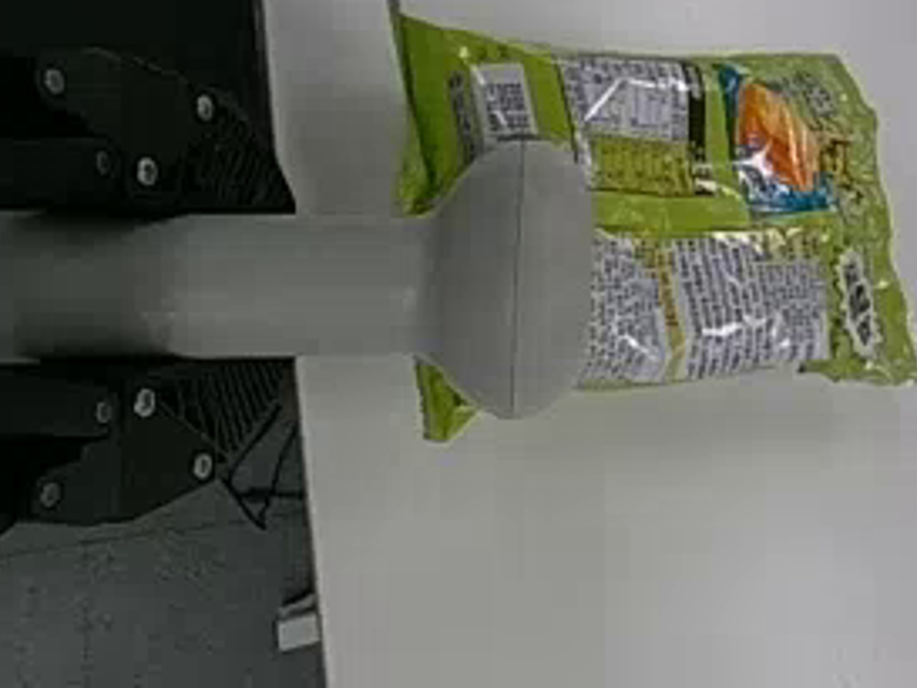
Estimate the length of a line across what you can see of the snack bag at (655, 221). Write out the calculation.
Physical size ~ 13.4 cm
Edges: (653, 58), (657, 384)
Size in pixels = sqrt((657 - 653)**2 + (384 - 58)**2) = 326 px
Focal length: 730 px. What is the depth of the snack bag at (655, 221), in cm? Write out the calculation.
Distance = focal length * physical size / size in pixels = 730 * 13.4 / 326 = 30.0 cm
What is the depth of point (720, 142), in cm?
30.4
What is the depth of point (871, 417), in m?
0.360
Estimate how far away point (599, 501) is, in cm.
29.9
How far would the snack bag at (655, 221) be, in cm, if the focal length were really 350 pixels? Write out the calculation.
Distance = focal length * physical size / size in pixels = 350 * 13.4 / 326 = 14.4 cm
